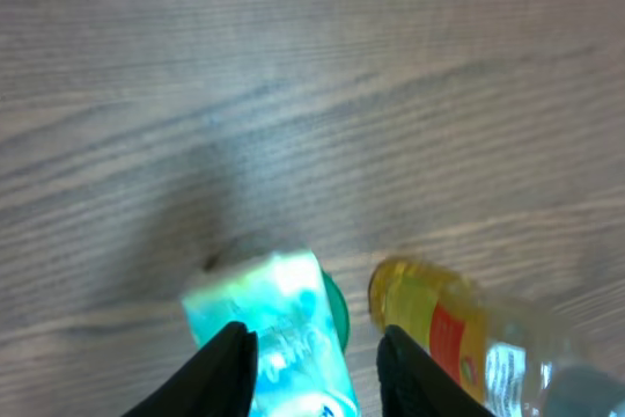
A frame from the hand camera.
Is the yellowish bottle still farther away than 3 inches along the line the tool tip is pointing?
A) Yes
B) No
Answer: B
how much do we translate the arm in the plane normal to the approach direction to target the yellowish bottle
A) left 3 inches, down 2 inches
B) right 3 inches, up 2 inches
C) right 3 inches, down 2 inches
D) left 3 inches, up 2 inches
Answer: C
